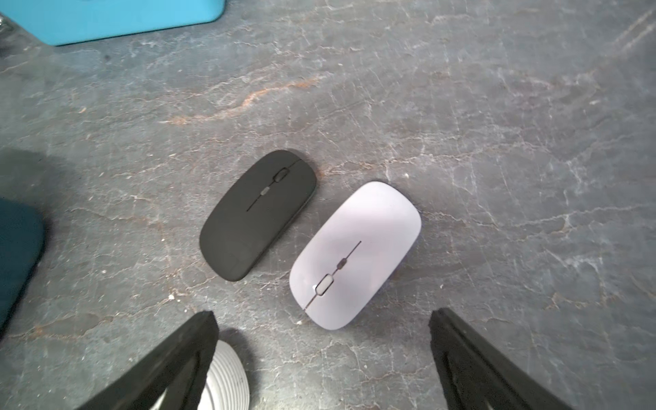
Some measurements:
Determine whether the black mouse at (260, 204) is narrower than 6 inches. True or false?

True.

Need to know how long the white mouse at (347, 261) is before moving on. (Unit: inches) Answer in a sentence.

I'd guess 4.3 inches.

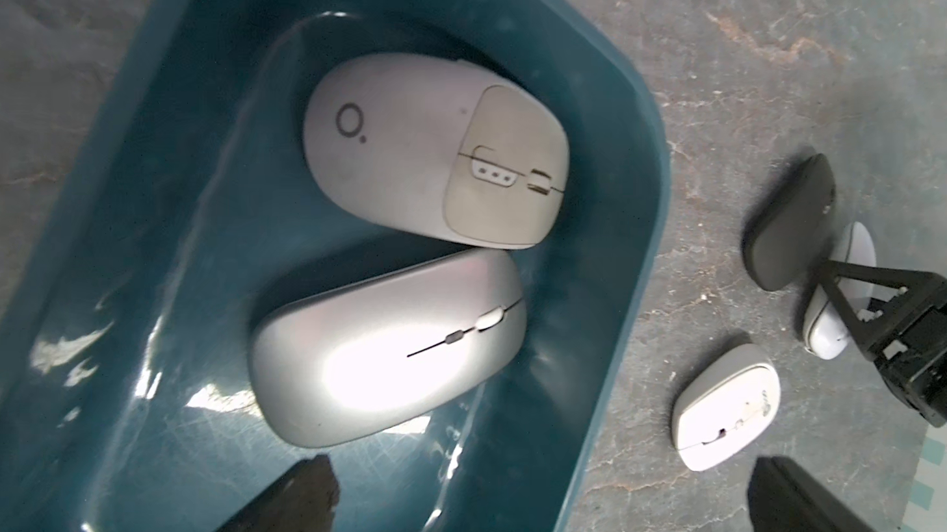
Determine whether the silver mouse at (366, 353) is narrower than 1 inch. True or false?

False.

